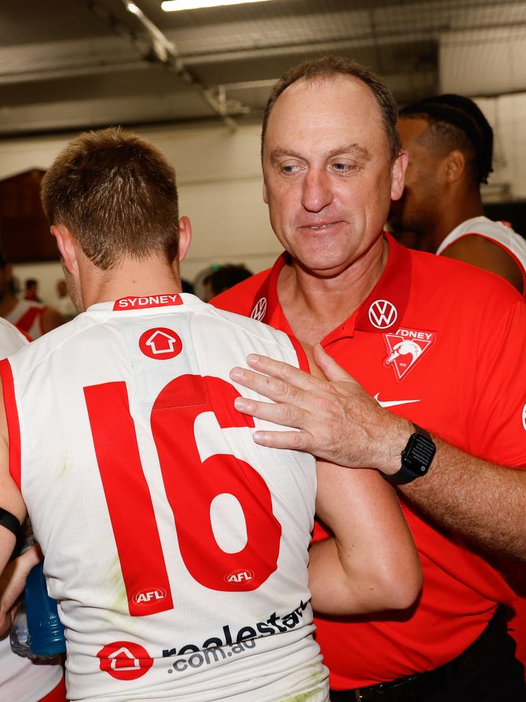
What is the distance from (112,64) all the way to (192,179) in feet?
13.0

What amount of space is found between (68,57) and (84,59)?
23cm

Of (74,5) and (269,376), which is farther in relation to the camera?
(74,5)

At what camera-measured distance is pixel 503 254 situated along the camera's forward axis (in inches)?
108

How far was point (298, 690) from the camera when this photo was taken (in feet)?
4.08

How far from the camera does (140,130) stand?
13852 mm

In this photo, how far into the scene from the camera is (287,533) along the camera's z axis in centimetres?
129

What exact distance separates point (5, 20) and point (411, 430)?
8.71 meters

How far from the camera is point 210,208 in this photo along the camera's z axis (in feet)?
47.3

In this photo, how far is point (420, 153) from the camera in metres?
3.17

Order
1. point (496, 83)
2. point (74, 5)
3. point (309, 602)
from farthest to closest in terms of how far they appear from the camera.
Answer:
point (496, 83) → point (74, 5) → point (309, 602)

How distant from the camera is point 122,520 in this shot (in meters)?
1.20

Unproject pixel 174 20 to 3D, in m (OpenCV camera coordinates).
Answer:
(-1.12, -4.19, 9.07)

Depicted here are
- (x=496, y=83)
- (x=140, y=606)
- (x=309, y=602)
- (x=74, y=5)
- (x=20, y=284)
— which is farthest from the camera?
(x=20, y=284)

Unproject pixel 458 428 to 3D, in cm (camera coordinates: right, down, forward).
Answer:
(46, 18, 169)

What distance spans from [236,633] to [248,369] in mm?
460

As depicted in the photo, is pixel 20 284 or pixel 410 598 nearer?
pixel 410 598

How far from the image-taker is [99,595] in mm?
1205

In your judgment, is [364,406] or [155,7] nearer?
[364,406]

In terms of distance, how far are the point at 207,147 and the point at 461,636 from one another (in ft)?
44.6

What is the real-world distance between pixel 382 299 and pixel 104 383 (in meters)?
0.86

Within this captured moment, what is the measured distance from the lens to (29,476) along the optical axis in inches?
47.5

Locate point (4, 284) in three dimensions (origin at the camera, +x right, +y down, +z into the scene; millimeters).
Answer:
(-1599, -409, 4418)
